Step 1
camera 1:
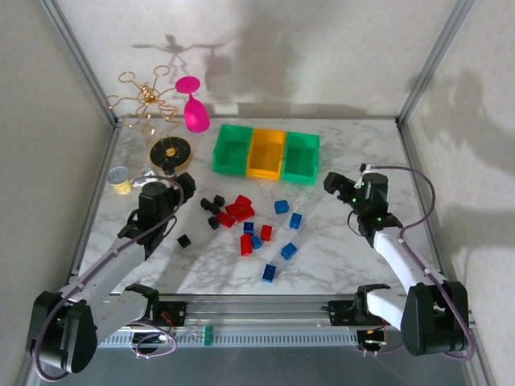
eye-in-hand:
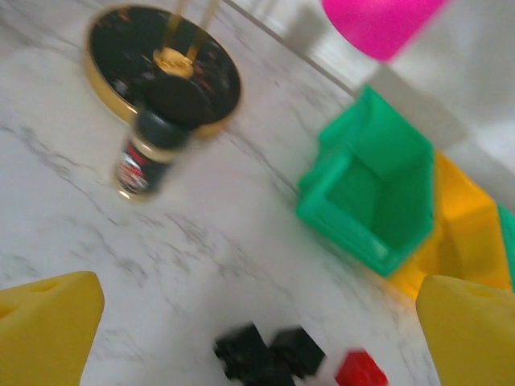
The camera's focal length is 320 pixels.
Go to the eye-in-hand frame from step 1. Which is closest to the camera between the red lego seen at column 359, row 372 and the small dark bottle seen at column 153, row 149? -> the small dark bottle
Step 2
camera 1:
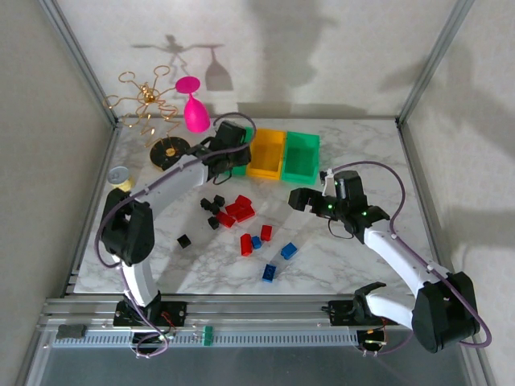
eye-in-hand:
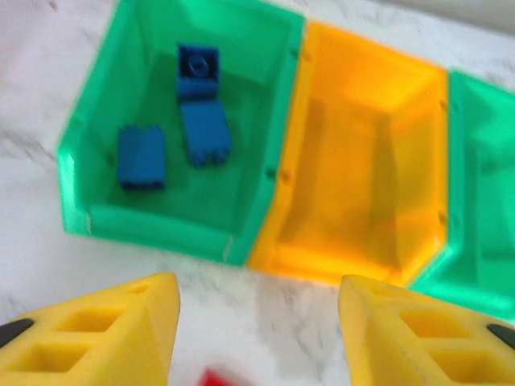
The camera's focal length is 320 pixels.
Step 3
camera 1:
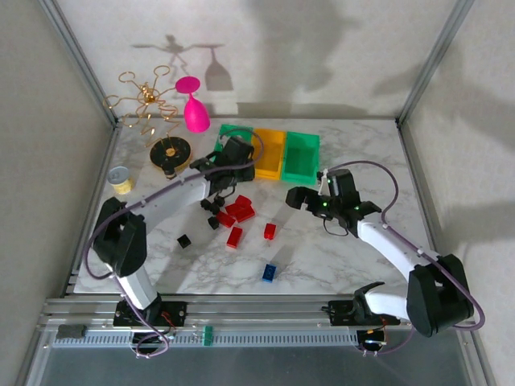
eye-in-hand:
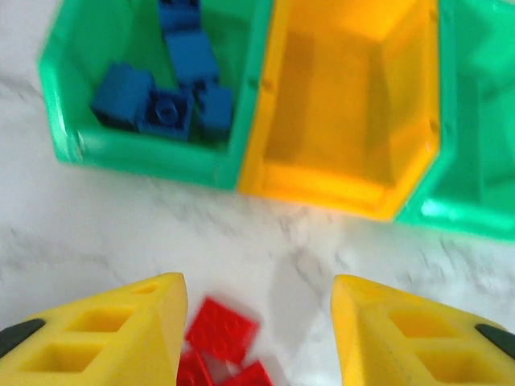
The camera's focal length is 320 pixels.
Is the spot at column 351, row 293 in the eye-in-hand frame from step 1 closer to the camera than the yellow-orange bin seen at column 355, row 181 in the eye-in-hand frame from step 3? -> nope
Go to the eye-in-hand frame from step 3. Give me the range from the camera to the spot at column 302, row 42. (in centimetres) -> roughly 29.0 centimetres
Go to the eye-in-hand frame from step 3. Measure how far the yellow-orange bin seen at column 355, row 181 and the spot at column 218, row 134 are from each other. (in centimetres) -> roughly 10.5 centimetres
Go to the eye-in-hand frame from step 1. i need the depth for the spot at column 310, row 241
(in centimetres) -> roughly 32.4 centimetres
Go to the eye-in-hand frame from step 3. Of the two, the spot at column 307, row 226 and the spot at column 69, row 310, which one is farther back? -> the spot at column 307, row 226
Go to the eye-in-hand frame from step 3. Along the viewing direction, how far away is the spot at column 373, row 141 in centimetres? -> roughly 26.9 centimetres
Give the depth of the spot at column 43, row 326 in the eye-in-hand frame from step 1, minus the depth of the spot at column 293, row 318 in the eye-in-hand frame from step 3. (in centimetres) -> -17.0 centimetres
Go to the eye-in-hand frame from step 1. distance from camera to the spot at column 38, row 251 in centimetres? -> roughly 20.2 centimetres
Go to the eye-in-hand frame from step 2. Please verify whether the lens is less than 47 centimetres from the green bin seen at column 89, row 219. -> yep
